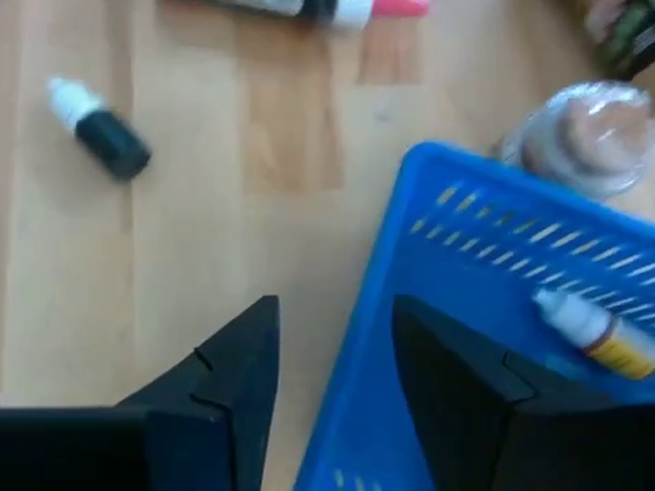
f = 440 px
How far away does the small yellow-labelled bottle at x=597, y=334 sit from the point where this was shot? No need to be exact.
Around 7 in
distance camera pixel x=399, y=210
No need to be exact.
Around 5 in
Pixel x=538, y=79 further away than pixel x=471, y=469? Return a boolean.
True
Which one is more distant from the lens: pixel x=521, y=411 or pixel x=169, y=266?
Pixel x=169, y=266
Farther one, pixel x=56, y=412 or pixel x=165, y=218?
Pixel x=165, y=218
